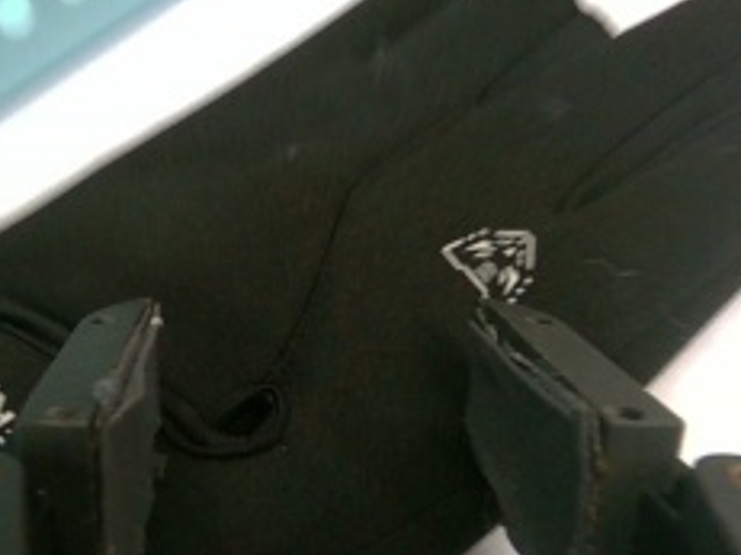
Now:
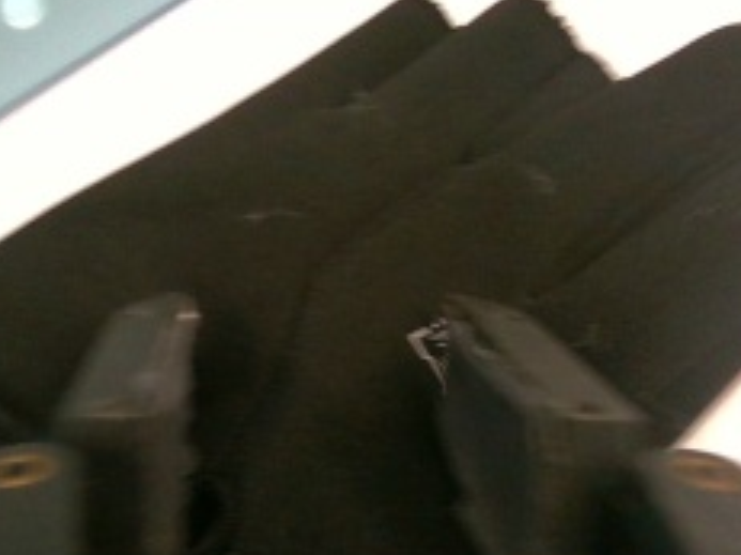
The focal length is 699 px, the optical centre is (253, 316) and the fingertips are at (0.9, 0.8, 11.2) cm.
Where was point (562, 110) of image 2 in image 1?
[570, 56]
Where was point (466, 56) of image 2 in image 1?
[477, 11]
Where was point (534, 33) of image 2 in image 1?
out of view
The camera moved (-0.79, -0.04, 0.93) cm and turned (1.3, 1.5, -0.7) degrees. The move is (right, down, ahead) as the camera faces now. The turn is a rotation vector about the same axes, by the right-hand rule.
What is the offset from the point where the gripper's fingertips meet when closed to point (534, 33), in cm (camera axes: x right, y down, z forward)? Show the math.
Match in image 1: out of view, so can't triangulate
Estimated depth ≈ 13.4 cm
Right of the camera = (x − centre x) × depth ÷ focal length = (534 − 253) × 13.4 ÷ 699 = 5.4 cm
Down from the camera = (y − centre y) × depth ÷ focal length = (33 − 316) × 13.4 ÷ 699 = -5.4 cm
Offset = (right, down, depth) − fingertips = (5.4, -5.4, 13.4) − (0.9, 0.8, 11.2) = (4.5, -6.2, 2.2) cm
Between the fingers? no
